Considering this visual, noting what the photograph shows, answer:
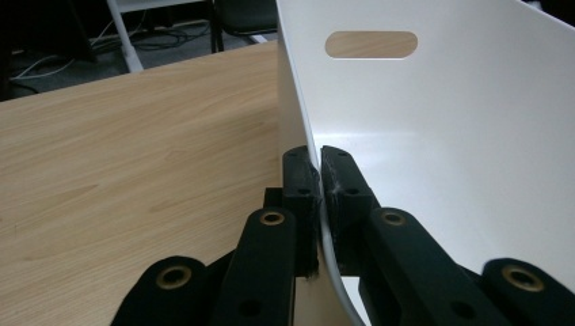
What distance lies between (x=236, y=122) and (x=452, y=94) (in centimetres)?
22.4

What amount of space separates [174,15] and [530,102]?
2.264 meters

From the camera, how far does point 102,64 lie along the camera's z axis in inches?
64.99

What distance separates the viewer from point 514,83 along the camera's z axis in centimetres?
22.4

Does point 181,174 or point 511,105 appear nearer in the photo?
point 511,105

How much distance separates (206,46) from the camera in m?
1.848

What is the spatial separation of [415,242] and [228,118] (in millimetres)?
306

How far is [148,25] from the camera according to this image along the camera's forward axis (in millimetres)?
1889

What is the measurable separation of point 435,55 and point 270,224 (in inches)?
10.78

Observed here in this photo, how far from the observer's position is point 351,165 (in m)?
0.093

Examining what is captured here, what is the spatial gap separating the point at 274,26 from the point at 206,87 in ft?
2.494

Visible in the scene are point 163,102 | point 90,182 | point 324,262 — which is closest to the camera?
point 324,262

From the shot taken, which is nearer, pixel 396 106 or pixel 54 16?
pixel 396 106

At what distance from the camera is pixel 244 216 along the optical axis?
0.822 ft

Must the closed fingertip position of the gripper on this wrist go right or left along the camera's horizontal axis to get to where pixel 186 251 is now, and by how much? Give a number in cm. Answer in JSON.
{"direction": "left", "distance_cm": 8.7}

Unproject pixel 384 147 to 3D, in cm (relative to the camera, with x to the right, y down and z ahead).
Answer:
(10.0, -1.7, 30.3)

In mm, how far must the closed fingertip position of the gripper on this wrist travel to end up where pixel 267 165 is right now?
183

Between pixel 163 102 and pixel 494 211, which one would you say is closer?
pixel 494 211

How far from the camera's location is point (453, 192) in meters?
0.265

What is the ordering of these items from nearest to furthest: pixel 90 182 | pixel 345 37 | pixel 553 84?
pixel 553 84 → pixel 90 182 → pixel 345 37

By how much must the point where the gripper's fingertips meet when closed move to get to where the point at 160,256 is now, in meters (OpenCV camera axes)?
(-0.106, 0.063, 0.110)

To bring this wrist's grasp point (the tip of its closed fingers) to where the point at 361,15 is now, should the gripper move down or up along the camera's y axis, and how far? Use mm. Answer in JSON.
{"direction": "up", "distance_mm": 133}

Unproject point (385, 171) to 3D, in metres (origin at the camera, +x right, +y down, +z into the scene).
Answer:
(0.094, 0.008, 0.283)

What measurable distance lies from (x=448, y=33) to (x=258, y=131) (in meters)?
0.206

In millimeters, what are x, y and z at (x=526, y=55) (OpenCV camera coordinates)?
(176, -80, 214)

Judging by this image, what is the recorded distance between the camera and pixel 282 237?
2.61 inches

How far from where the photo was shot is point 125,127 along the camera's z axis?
1.081 feet
